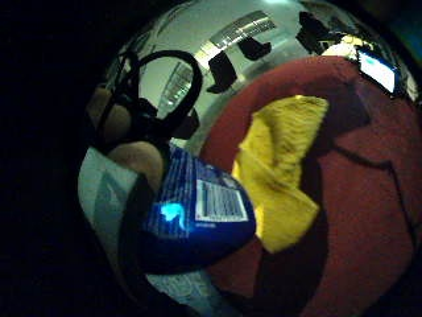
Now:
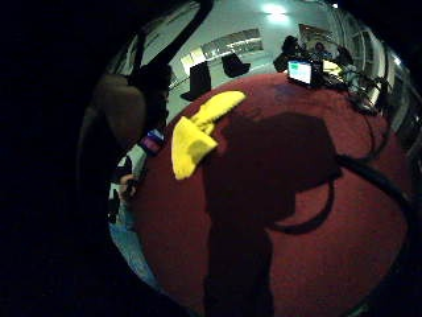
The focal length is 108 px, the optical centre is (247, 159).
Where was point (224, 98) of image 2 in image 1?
[300, 110]
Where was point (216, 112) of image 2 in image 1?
[300, 142]
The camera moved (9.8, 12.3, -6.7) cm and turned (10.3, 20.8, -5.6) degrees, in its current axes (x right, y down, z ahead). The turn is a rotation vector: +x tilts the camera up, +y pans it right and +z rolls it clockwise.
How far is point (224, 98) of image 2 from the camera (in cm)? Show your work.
Match in image 1: (300, 110)
Lens distortion: too large to triangulate
Depth ≈ 26.8 cm
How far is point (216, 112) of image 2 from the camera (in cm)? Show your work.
Match in image 1: (300, 142)
Lens distortion: too large to triangulate
Depth ≈ 24.5 cm
